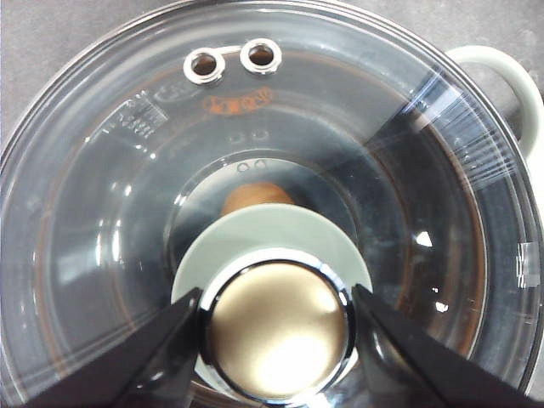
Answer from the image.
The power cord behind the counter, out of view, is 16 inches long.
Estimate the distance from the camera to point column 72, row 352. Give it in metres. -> 0.186
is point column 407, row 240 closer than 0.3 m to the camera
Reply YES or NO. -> YES.
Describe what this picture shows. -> A clear round lid with a shiny gold-topped knob is seen from above between dark gripper fingers, with a pale rounded object visible through it and a grey surface around it.
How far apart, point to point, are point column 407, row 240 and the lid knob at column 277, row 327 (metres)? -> 0.163
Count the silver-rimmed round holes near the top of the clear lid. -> Two holes.
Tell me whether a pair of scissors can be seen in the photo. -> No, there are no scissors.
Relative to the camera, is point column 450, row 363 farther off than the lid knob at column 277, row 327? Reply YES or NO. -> NO.
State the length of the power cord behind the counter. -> The power cord is 16 inches long.
